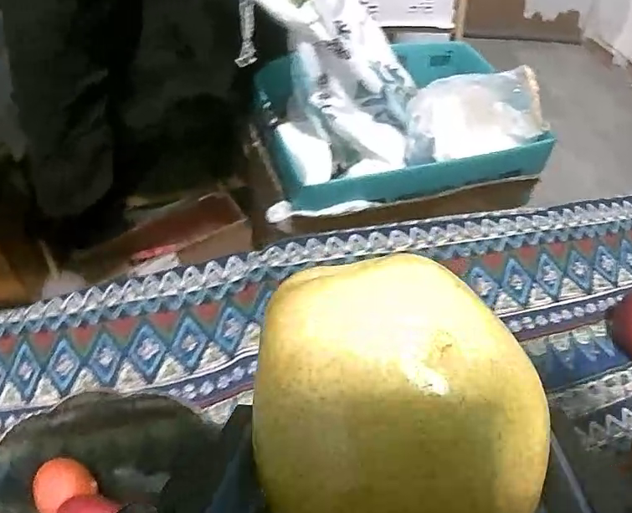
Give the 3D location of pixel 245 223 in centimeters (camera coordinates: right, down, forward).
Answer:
(-10.7, -5.1, 77.2)

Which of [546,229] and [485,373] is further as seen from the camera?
[546,229]

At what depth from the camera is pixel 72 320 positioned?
0.39 meters

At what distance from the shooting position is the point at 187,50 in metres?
0.57

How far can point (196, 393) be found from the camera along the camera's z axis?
0.36 meters

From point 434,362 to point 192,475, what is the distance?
48 mm

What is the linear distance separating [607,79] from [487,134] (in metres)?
1.30

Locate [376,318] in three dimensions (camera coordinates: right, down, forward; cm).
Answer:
(1.0, 1.0, 8.4)

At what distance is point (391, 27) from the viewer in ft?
2.47

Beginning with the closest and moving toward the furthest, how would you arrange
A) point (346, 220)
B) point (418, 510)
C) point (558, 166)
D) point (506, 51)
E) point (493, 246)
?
1. point (418, 510)
2. point (493, 246)
3. point (346, 220)
4. point (558, 166)
5. point (506, 51)

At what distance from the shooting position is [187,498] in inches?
3.13

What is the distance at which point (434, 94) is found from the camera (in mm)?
596

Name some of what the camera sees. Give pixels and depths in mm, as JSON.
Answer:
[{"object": "big yellow-green pear", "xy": [399, 436], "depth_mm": 76}, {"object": "dark bowl", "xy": [106, 428], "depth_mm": 315}]

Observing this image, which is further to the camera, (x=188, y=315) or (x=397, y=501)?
(x=188, y=315)

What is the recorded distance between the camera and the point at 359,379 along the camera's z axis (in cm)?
8.0

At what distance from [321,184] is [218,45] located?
210mm

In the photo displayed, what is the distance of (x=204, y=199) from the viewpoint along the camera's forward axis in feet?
2.71

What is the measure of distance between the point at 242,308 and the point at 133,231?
501mm
